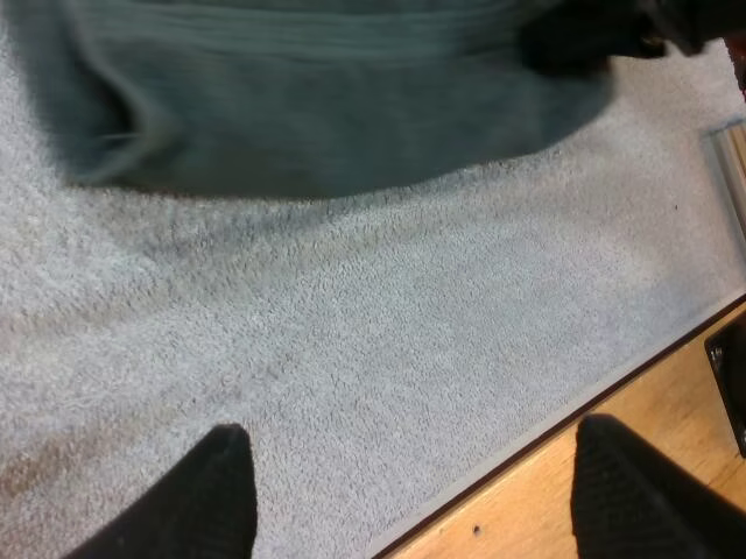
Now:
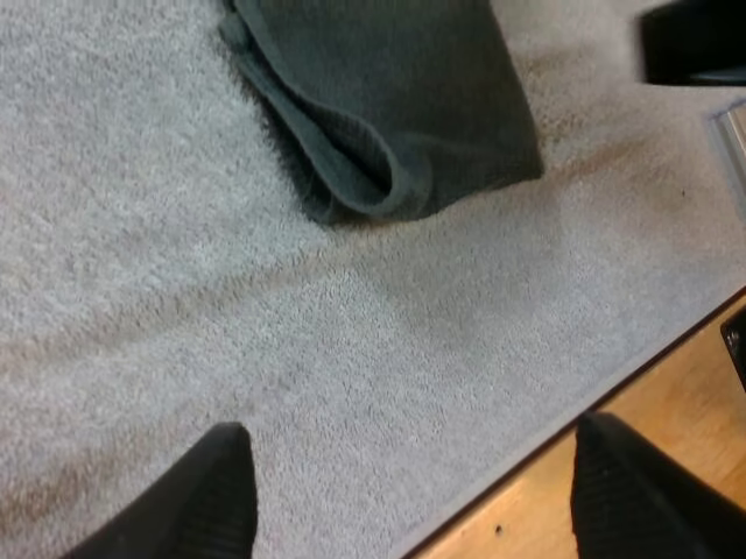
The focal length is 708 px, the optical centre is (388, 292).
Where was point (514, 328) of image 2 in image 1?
[503, 331]
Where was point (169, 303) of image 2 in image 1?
[161, 285]
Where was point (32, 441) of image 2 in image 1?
[15, 416]
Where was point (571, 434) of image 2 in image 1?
[556, 438]
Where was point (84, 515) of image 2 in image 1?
[64, 493]
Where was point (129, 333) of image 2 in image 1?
[120, 313]
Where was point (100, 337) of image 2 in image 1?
[90, 314]
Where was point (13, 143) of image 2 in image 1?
[13, 114]
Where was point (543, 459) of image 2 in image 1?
[524, 462]
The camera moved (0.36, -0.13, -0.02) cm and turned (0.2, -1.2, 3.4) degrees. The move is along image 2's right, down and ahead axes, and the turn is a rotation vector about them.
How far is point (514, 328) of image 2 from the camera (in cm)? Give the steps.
Match in image 1: (503, 331)
Lens distortion: small
With the camera's turn undone = (503, 331) rotated by (-0.2, 1.2, -3.4) degrees = (520, 326)
Parallax in x = 520 − 514 = 6 px, too small to triangulate
Depth by eye ≈ 38.4 cm
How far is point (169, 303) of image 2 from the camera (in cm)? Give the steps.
Match in image 1: (161, 285)
Lens distortion: small
With the camera's turn undone = (161, 285) rotated by (-0.2, 1.2, -3.4) degrees = (177, 300)
Parallax in x = 177 − 169 = 8 px, too small to triangulate
Depth by eye ≈ 28.6 cm
